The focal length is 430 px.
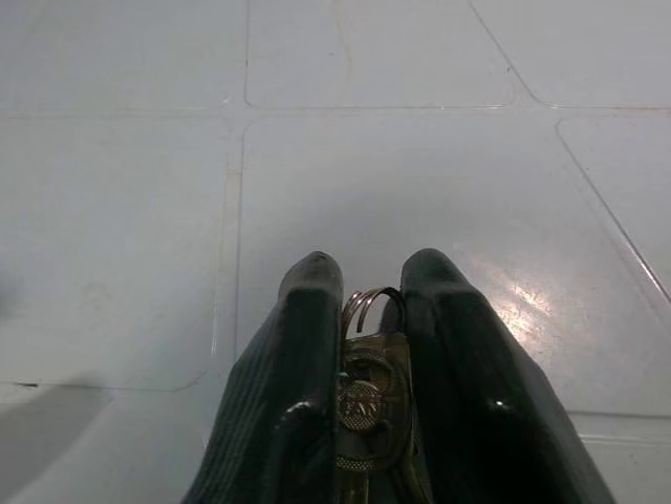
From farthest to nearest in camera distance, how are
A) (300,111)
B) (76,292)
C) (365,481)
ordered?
(300,111) → (76,292) → (365,481)

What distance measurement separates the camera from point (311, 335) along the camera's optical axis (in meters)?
0.063

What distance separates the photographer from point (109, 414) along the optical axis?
3.72 inches

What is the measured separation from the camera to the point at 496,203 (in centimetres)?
13.5

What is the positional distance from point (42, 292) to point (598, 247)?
0.156m

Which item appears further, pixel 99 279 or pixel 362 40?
pixel 362 40

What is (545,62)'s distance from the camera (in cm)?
18.1

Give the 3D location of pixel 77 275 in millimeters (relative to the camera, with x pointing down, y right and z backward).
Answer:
(8, -72, -117)

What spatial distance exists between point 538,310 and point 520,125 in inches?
3.07

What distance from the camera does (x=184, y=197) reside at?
0.446 feet

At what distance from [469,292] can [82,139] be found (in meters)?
0.150

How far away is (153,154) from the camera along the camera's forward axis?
0.489ft

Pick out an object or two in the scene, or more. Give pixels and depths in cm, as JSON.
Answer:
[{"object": "key", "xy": [362, 403], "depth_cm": 8.1}]

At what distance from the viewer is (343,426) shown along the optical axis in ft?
0.262

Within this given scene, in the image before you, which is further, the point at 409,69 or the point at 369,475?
the point at 409,69

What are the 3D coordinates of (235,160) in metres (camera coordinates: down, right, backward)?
(-0.030, -0.034, -0.146)

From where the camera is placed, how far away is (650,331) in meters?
0.107

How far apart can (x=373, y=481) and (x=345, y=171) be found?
0.093 m
